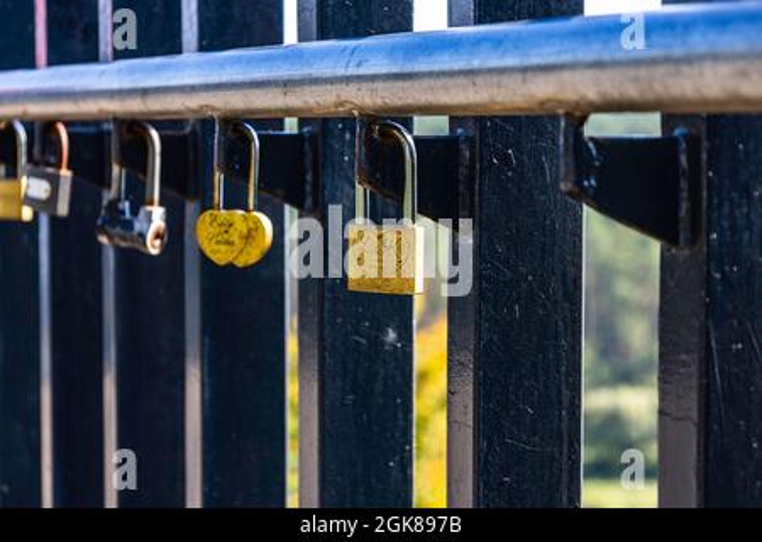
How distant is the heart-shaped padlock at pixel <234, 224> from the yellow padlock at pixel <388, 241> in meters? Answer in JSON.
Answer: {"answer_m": 0.116}
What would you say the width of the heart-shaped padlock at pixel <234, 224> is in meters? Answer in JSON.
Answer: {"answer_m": 0.034}
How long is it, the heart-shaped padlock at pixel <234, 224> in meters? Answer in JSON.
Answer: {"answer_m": 0.078}
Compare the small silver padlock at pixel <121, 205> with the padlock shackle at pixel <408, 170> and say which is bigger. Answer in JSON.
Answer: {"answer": "small silver padlock"}
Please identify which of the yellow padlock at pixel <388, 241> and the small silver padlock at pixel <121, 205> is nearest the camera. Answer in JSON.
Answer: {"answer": "yellow padlock"}
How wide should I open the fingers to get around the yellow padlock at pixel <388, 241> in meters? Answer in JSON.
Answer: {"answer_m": 0.037}
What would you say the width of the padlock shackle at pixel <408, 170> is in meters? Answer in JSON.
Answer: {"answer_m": 0.031}
